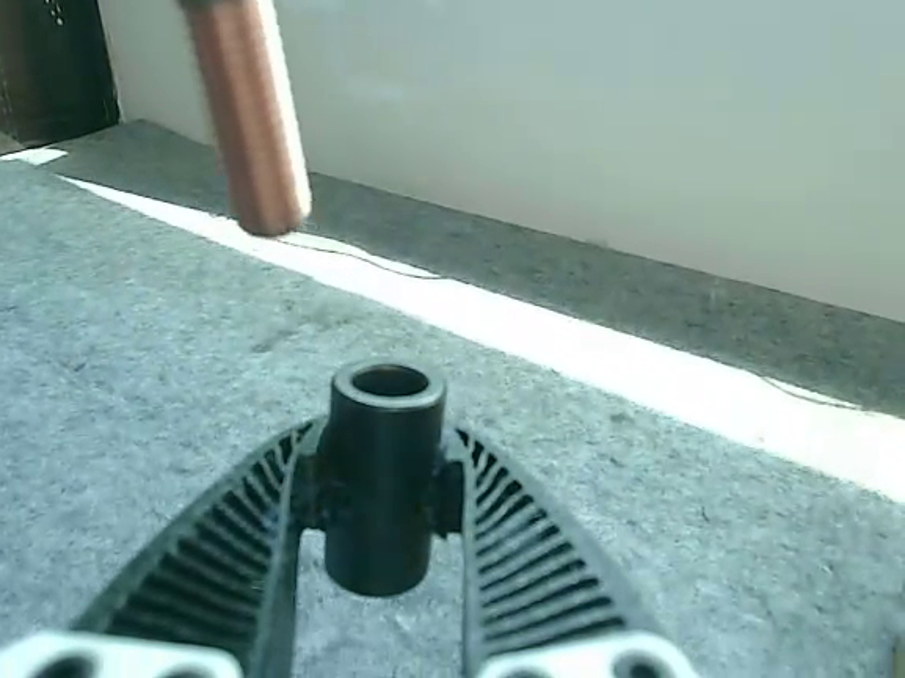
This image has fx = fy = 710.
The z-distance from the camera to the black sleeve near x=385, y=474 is 11.2cm.
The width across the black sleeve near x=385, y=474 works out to 2.0cm.
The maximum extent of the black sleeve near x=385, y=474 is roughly 4.0cm.
